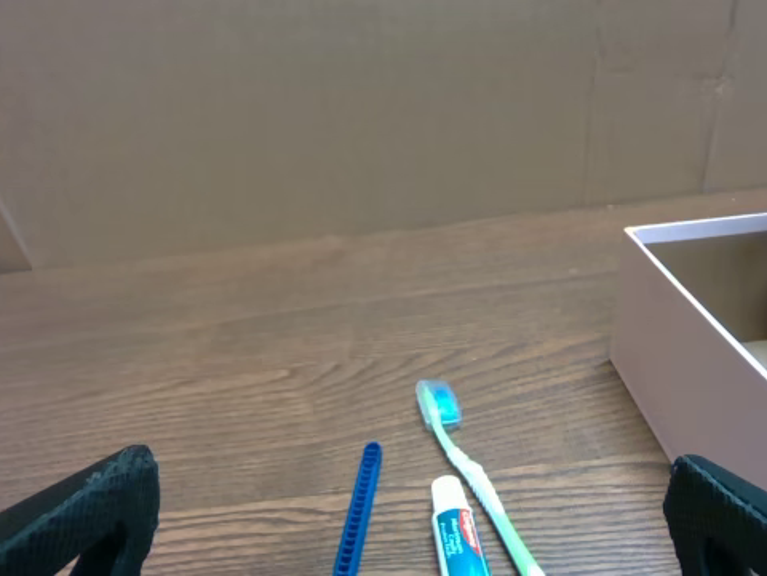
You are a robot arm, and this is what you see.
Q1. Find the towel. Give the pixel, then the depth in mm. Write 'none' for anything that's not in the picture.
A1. none

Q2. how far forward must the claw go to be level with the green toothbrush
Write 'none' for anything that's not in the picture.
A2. 154 mm.

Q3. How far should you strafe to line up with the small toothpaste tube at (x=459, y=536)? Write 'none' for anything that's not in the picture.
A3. Right by 20 mm.

